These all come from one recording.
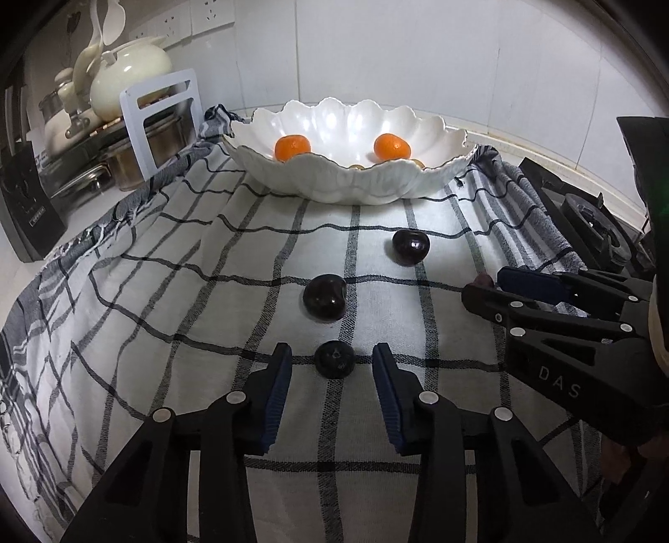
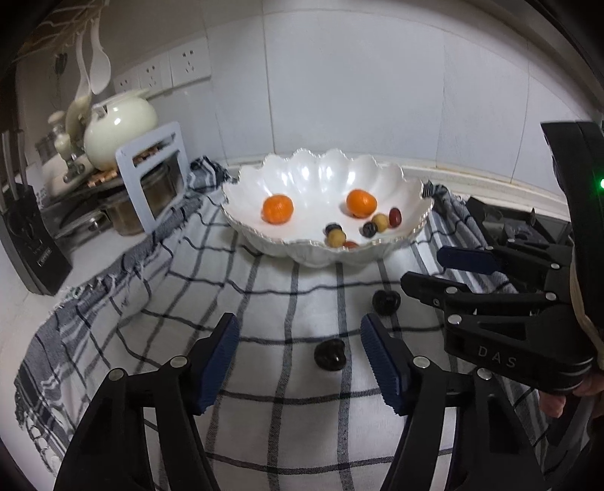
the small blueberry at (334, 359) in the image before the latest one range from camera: 13.1 cm
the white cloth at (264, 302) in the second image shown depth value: 24.0 cm
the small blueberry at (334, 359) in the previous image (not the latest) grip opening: 2.2 cm
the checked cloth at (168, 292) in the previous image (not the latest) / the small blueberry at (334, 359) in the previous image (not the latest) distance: 14.1 cm
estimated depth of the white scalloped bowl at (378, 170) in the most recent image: 37.0 cm
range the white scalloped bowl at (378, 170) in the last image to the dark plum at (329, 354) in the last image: 32.2 cm
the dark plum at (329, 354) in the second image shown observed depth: 17.4 cm
